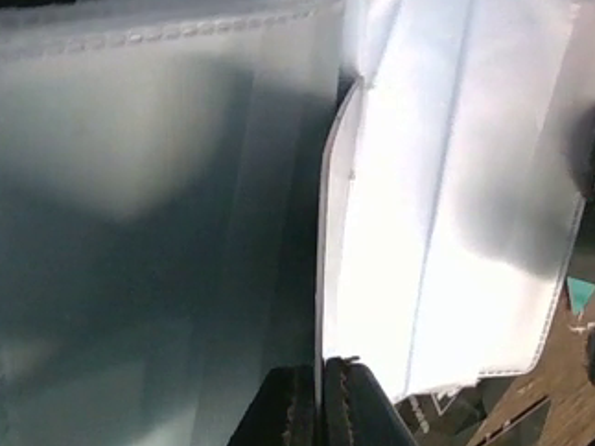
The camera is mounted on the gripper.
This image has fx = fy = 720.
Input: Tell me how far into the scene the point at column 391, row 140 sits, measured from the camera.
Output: 13.2 centimeters.
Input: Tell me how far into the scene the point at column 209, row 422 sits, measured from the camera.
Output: 12.2 centimeters.
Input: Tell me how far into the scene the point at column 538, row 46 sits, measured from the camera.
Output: 13.3 centimeters.
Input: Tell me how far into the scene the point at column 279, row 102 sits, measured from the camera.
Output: 10.9 centimeters.
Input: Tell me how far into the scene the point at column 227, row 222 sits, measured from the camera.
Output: 11.0 centimeters.
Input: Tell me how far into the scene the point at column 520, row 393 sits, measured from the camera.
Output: 24.1 centimeters.
